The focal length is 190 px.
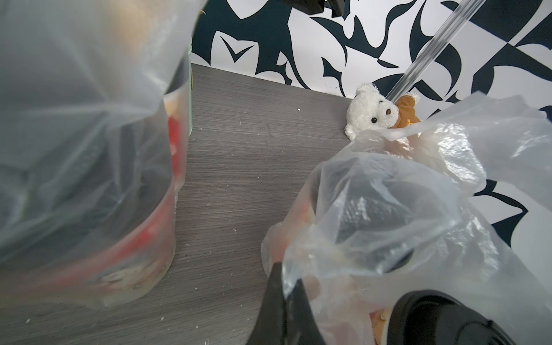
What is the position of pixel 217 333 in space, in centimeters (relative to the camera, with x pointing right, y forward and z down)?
(-6.9, 20.8, 17.0)

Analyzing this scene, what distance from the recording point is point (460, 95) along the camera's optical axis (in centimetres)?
58.5

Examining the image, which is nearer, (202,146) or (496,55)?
(202,146)

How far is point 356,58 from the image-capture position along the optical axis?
0.617 meters

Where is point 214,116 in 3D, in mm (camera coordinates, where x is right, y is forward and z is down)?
(-136, 396, -96)

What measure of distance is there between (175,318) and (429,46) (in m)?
0.909

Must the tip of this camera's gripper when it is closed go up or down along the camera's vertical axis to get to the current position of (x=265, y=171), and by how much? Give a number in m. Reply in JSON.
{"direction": "up", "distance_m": 0.042}

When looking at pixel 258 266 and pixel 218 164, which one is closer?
pixel 258 266

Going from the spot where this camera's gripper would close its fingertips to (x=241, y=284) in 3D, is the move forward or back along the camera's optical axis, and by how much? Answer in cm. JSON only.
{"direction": "forward", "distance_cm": 14.7}

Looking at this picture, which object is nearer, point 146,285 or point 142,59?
point 142,59

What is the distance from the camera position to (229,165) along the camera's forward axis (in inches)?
13.30

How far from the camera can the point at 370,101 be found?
47.7 centimetres

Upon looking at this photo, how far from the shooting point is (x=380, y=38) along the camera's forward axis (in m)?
0.591

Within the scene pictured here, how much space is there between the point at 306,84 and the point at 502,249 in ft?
1.961

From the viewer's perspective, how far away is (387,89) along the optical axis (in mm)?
746

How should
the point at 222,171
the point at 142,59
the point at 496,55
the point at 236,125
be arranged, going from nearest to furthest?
the point at 142,59 < the point at 222,171 < the point at 236,125 < the point at 496,55

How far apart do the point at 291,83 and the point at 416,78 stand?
459mm

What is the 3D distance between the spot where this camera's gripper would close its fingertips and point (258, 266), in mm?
186

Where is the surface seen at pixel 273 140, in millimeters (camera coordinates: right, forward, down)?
(-17, 416, -51)

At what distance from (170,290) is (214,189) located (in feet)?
0.428

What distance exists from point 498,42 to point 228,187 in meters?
0.766

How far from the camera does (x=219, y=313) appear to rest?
0.717 ft

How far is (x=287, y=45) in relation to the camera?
533 millimetres

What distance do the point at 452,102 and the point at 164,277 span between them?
32.62 inches

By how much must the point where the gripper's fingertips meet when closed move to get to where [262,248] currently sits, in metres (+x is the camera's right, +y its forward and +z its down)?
(-0.025, 0.169, 0.056)

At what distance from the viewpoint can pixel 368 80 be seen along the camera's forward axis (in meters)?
0.692

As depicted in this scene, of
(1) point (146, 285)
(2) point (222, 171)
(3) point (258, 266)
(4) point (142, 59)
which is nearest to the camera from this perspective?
(4) point (142, 59)
